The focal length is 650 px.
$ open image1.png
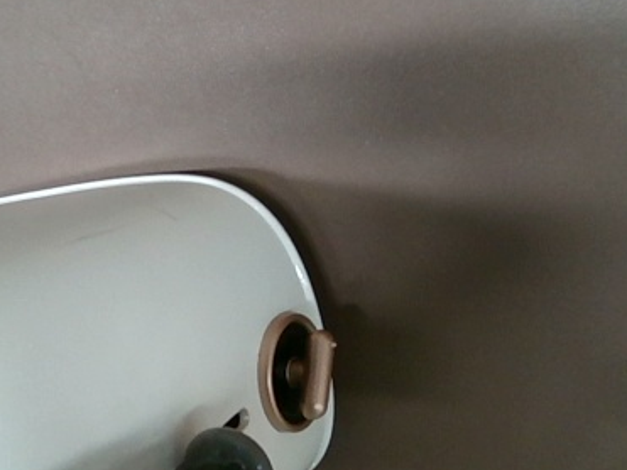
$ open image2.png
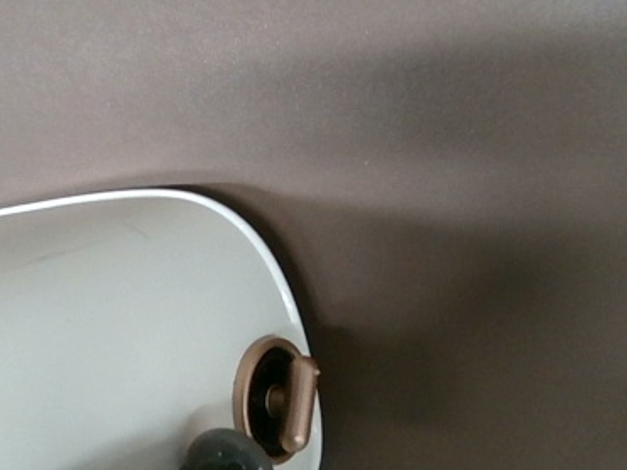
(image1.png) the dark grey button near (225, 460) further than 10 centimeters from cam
yes
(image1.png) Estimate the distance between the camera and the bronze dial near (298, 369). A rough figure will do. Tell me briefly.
The bronze dial near (298, 369) sits about 22 centimeters away.
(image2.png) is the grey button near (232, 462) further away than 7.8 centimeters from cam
yes
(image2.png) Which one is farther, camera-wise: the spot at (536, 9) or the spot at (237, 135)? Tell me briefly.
the spot at (237, 135)
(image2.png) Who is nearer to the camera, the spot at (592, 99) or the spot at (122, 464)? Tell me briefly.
The spot at (122, 464), it seems.
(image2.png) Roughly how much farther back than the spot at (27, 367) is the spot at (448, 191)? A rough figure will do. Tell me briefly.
The spot at (448, 191) sits 7 centimeters further back.
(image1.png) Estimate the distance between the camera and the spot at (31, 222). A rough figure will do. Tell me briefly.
That's 19 centimeters.
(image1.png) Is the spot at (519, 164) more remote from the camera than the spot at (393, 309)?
no
